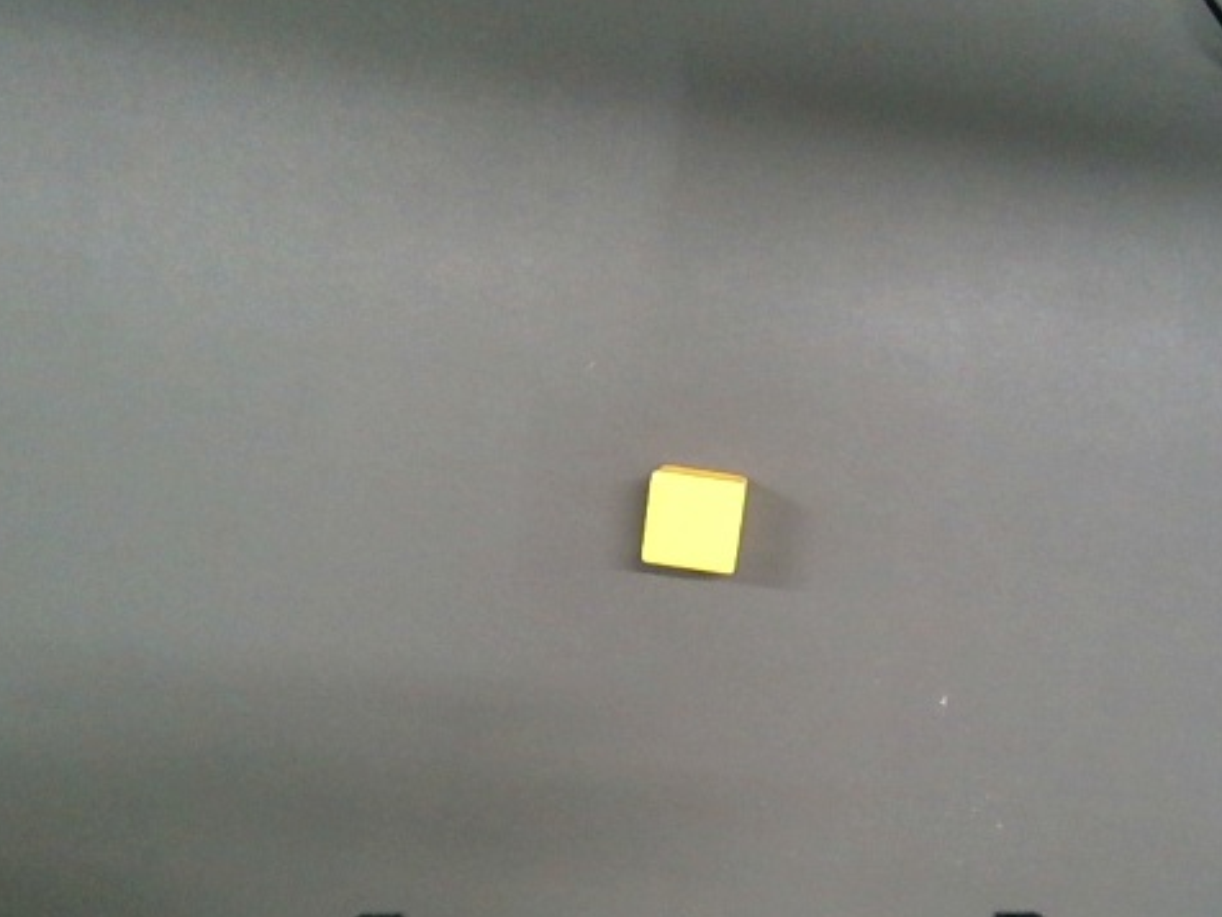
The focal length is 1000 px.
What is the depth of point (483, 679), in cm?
59.7
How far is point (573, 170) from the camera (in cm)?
54.9
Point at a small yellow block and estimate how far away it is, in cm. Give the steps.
Pixel: (697, 504)
Endpoints: (687, 567), (700, 470)
Size in pixels = √((700 - 687)² + (567 - 470)²) = 98 px
Actual size ≈ 5.2 cm
Distance = focal length · actual size / size in pixels = 1000 · 5.2 / 98 = 53.1 cm
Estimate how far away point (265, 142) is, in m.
0.548
